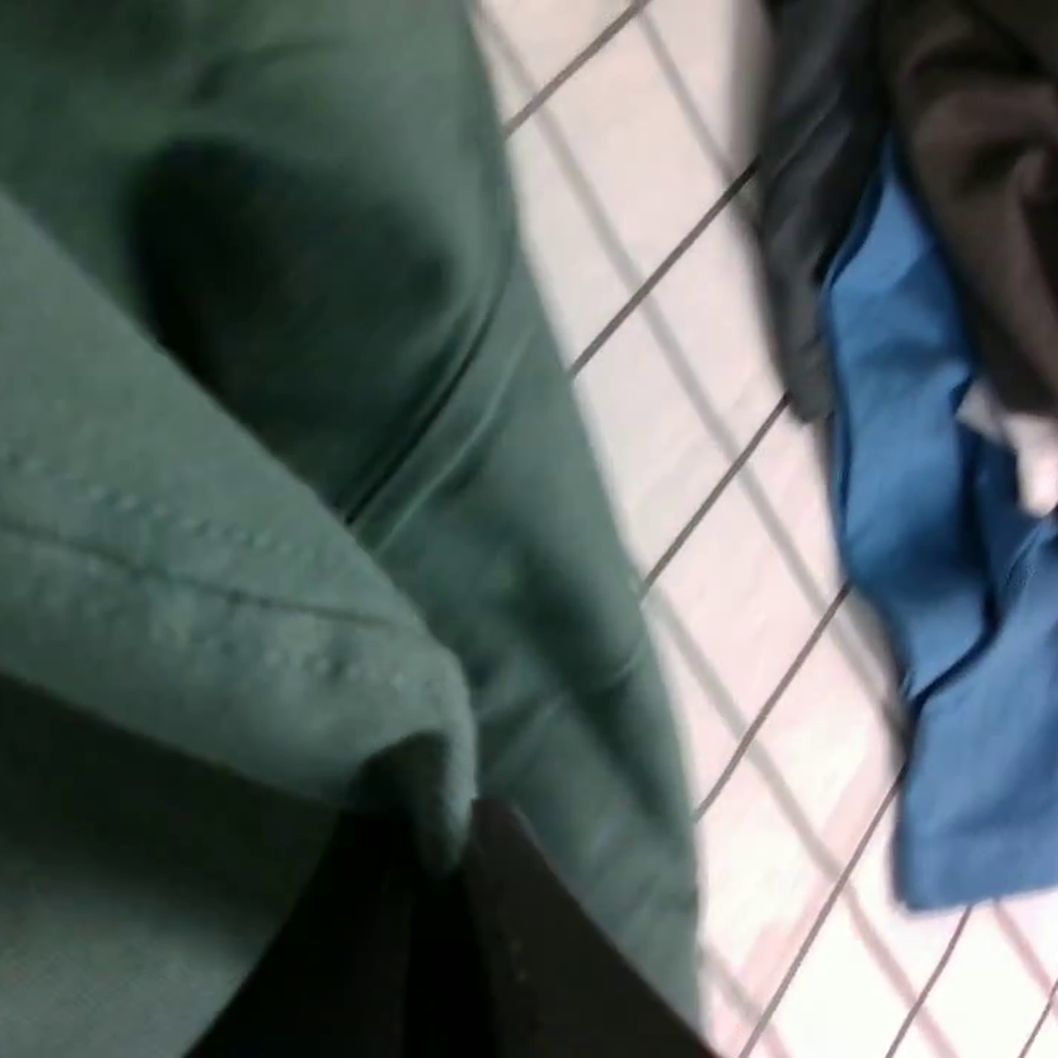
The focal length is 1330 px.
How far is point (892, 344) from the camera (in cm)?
31.2
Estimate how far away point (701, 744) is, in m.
0.296
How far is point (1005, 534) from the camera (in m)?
0.332
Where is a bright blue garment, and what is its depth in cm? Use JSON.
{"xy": [973, 570], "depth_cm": 33.3}
